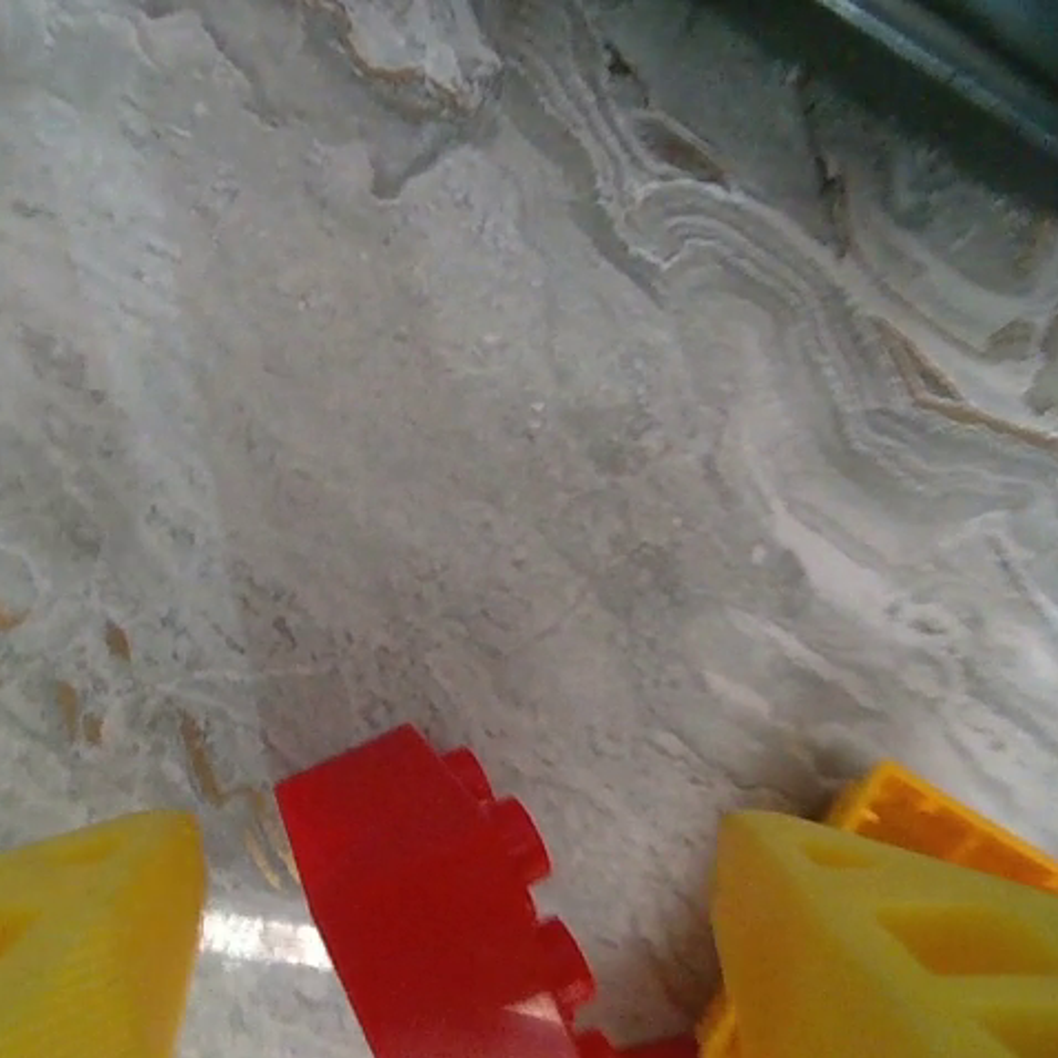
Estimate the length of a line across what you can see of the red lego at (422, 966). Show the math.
Physical span: about 2.0 cm
Edge pixels: (357, 1013), (532, 889)
Span in the image = sqrt((532 - 357)^2 + (1013 - 889)^2) = 214 px
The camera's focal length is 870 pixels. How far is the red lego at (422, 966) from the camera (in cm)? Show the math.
Distance = focal length * physical span / span in the image = 870 * 2.0 / 214 = 8.1 cm
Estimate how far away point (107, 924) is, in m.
0.070
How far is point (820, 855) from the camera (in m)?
0.078
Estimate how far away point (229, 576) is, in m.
0.105
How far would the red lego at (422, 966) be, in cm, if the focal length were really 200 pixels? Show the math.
Distance = focal length * physical span / span in the image = 200 * 2.0 / 214 = 1.9 cm
